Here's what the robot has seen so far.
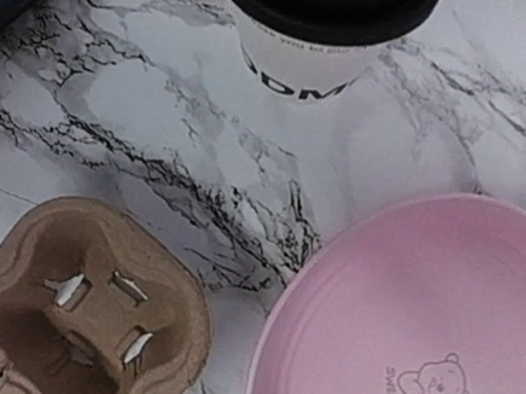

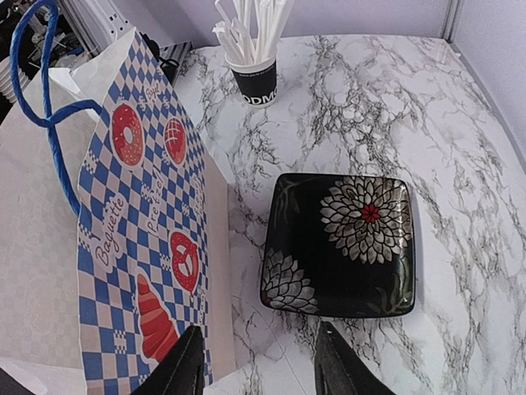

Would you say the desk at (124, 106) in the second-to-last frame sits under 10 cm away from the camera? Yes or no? no
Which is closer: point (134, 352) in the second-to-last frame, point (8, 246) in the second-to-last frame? point (8, 246) in the second-to-last frame
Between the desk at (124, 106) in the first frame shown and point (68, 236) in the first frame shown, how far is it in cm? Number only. 7.9
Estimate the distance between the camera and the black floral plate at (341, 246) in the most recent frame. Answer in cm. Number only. 35.6
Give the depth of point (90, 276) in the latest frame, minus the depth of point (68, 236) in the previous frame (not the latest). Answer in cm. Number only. -10.7
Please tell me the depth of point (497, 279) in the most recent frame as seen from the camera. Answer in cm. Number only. 29.4
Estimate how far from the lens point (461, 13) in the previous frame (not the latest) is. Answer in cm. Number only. 27.1
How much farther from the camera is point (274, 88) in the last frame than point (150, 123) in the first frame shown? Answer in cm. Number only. 23.7
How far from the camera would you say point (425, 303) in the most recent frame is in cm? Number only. 30.6
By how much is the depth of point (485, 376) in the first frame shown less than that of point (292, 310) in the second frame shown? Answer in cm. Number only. 7.5
